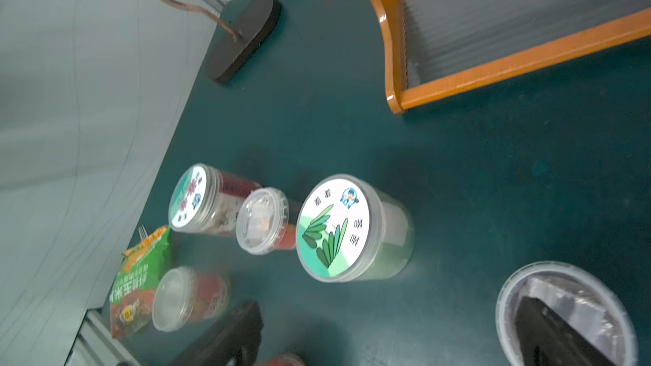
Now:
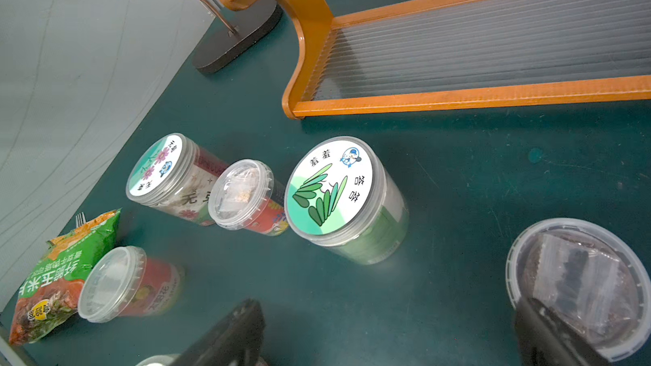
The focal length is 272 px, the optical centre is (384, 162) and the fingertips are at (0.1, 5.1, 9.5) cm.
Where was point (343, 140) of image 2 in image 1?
[341, 179]
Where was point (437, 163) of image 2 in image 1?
[440, 177]
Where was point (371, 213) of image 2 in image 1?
[372, 253]
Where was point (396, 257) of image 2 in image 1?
[405, 273]
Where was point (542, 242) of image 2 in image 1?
[531, 286]
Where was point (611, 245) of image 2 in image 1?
[598, 294]
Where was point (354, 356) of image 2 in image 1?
[373, 360]
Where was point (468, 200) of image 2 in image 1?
[471, 217]
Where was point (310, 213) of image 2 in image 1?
[318, 254]
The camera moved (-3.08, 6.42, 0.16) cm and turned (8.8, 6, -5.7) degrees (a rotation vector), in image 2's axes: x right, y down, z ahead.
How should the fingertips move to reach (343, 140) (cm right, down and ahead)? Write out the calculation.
Match in image 1: (341, 179)
Lens distortion: small
Corrected for the turn = (341, 179) rotated by (-8.8, -6, 5.7) degrees = (306, 216)
Shift in y = 216 − 140 = 76 px
Pixels from centre = 216 − 162 = 54 px
Depth = (focal length × move down − pixels from centre × move ahead) ÷ shift = (272 × 6.42 − 54 × 0.16) ÷ 76 = (1746.24 − 8.64) ÷ 76 = 1737.6 ÷ 76 = 22.9 cm
Right of the camera ≈ -3.4 cm
Down from the camera ≈ -1.7 cm
Offset = (right, down, depth) − fingertips = (-3.4, -1.7, 22.9) − (0.1, 5.1, 9.5) = (-3.5, -6.8, 13.4) cm
If I closed now, would that point be between the fingertips? no
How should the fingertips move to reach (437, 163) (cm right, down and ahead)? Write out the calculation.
Match in image 1: (440, 177)
Lens distortion: small
Corrected for the turn = (440, 177) rotated by (-8.8, -6, 5.7) degrees = (408, 223)
Shift in y = 223 − 163 = 60 px
Pixels from centre = 223 − 162 = 61 px
Depth = (focal length × move down − pixels from centre × move ahead) ÷ shift = (272 × 6.42 − 61 × 0.16) ÷ 60 = (1746.24 − 9.76) ÷ 60 = 1736.48 ÷ 60 = 28.9 cm
Right of the camera = (x − centre x) × depth ÷ focal length = (437 − 384) × 28.9 ÷ 272 = 5.6 cm
Down from the camera = (y − centre y) × depth ÷ focal length = (163 − 162) × 28.9 ÷ 272 = 0.1 cm
Offset = (right, down, depth) − fingertips = (5.6, 0.1, 28.9) − (0.1, 5.1, 9.5) = (5.5, -5.0, 19.4) cm
If I closed now, would that point be between the fingertips? no
